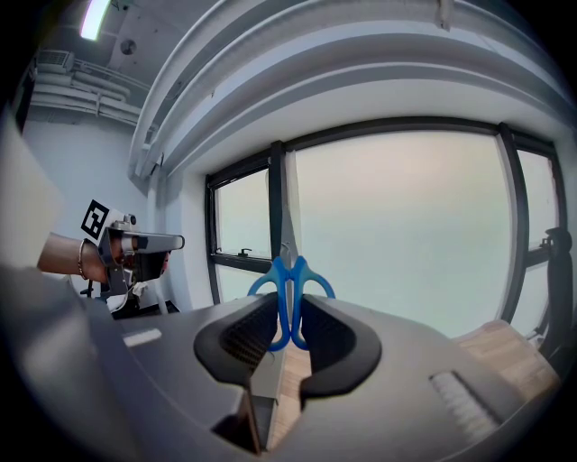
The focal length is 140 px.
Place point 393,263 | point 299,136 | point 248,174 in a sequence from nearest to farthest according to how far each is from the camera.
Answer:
1. point 393,263
2. point 299,136
3. point 248,174

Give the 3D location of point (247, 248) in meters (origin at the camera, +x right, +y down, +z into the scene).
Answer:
(-0.391, 0.175, 1.150)

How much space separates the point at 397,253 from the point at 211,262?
63.28 inches

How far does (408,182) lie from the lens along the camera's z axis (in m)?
0.596

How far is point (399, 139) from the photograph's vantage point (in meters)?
0.593

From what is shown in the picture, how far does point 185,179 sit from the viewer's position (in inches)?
42.89

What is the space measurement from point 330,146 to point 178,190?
1.452 meters

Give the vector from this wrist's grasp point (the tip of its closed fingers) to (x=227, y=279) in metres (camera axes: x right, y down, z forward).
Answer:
(-0.657, 0.468, 1.171)

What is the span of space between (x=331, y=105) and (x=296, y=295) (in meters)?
0.812

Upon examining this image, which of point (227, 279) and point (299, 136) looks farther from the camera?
point (227, 279)

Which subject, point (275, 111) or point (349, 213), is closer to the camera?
point (275, 111)

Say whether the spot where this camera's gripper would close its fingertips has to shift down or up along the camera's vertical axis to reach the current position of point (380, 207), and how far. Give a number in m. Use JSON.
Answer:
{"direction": "up", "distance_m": 0.168}

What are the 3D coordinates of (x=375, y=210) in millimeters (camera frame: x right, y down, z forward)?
(466, -100, 693)

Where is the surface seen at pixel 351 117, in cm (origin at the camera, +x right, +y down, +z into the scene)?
(33.3, -62.7, 61.0)

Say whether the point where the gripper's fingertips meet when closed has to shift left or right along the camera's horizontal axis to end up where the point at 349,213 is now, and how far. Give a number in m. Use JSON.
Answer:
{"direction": "right", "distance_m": 0.342}

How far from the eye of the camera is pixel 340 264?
2.604ft

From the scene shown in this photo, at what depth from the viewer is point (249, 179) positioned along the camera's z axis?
1.087 metres

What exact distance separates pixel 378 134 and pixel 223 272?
1.738 m

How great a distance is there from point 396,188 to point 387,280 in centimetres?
52.2

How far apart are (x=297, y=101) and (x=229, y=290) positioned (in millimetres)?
1614

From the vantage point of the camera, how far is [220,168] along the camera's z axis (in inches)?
46.62

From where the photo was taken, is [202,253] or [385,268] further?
[202,253]

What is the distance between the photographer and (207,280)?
4.199 feet

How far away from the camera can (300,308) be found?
0.102 m

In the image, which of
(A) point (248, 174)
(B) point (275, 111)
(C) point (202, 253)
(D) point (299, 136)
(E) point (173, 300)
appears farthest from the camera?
(E) point (173, 300)

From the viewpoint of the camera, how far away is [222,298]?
52.86 inches

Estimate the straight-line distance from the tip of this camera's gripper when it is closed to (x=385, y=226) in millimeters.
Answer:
771
